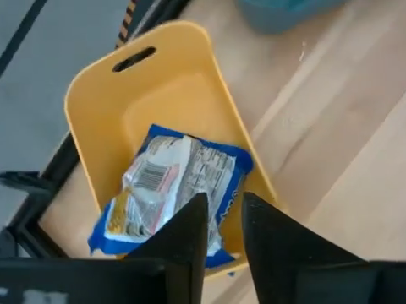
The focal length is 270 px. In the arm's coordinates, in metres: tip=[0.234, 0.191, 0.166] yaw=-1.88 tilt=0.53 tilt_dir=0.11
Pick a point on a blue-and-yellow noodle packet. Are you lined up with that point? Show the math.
Blue-and-yellow noodle packet: at (174, 190)
Going straight down, the gripper lands at: (248, 195)
Offset right in the picture ≈ -0.052 m
Offset up in the picture ≈ 0.005 m
Picture right, in the arm's axes = (cos(yaw), sin(yaw)) = (cos(-1.88), sin(-1.88)) = (-0.304, -0.953)
Picture up, in the arm's axes = (-sin(yaw), cos(yaw)) = (0.953, -0.304)
Move = offset right × picture right + offset up × picture up = -0.052 × (-0.304, -0.953) + 0.005 × (0.953, -0.304) = (0.021, 0.048) m
Target = tip + move = (0.234, 0.191) + (0.021, 0.048) = (0.255, 0.239) m
Length of the move = √(0.021² + 0.048²) = 0.052 m
Lined up (within 0.02 m)? 0.052 ≥ 0.02, so no
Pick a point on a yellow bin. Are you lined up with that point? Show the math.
Yellow bin: at (137, 94)
Going straight down, the gripper lands at: (248, 195)
Offset right in the picture ≈ -0.113 m
Offset up in the picture ≈ 0.109 m
Picture right, in the arm's axes = (cos(yaw), sin(yaw)) = (cos(-1.88), sin(-1.88)) = (-0.304, -0.953)
Picture up, in the arm's axes = (-sin(yaw), cos(yaw)) = (0.953, -0.304)
Move = offset right × picture right + offset up × picture up = -0.113 × (-0.304, -0.953) + 0.109 × (0.953, -0.304) = (0.138, 0.075) m
Target = tip + move = (0.234, 0.191) + (0.138, 0.075) = (0.372, 0.266) m
Length of the move = √(0.138² + 0.075²) = 0.157 m
Lined up (within 0.02 m)? 0.157 ≥ 0.02, so no
